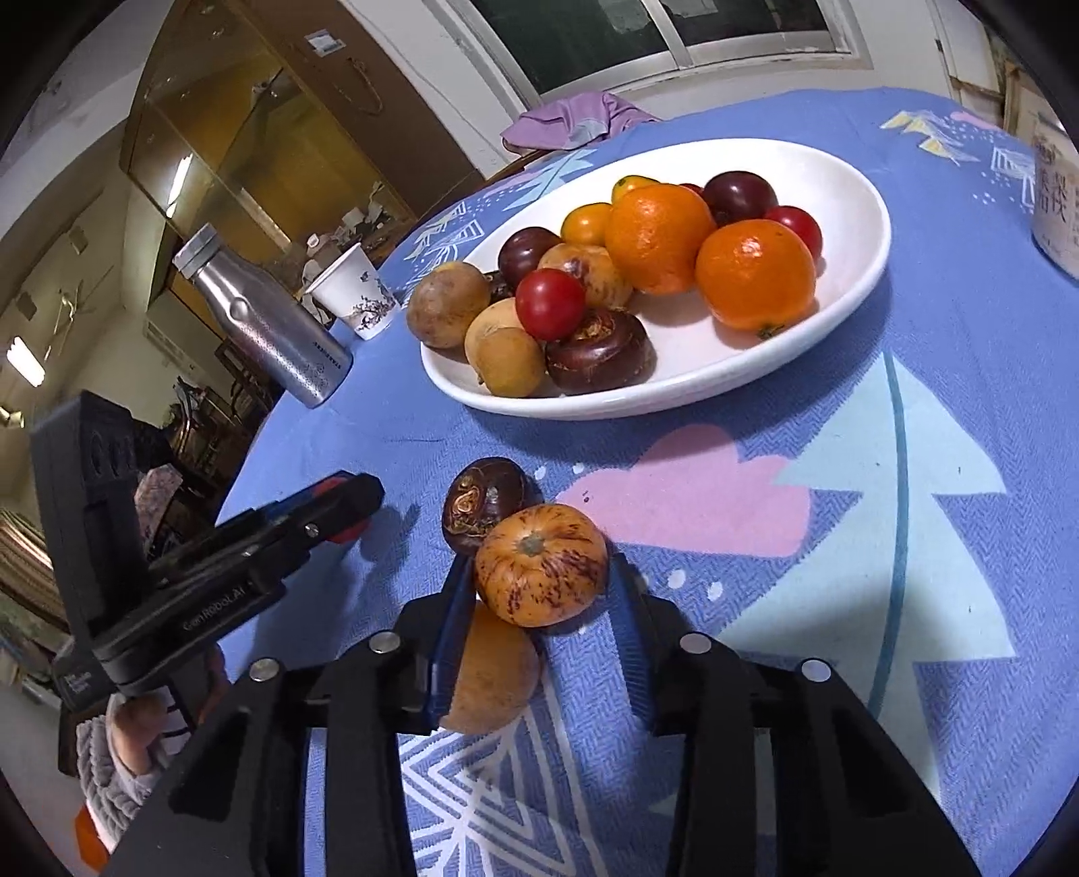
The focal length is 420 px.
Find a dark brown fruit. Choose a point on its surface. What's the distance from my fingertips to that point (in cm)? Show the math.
Where the fingertips would meet: at (545, 574), depth ≈ 12.9 cm
Dark brown fruit: at (492, 488), depth ≈ 14.6 cm
Forward = object depth − fingertip depth = 14.6 − 12.9 = 1.7 cm
Right of the fingertips ≈ -1.9 cm
Down from the fingertips ≈ -2.6 cm
Distance = √(forward² + right² + down²) = √(1.7² + (-1.9)² + (-2.6)²) = 3.6 cm
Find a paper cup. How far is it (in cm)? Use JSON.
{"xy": [350, 291], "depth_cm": 34.0}
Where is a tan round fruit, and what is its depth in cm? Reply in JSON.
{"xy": [500, 665], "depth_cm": 10.6}
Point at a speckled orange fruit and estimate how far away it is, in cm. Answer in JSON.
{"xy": [754, 269], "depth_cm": 11.1}
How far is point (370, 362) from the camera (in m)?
0.345
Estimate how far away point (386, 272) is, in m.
0.519
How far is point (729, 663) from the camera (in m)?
0.070
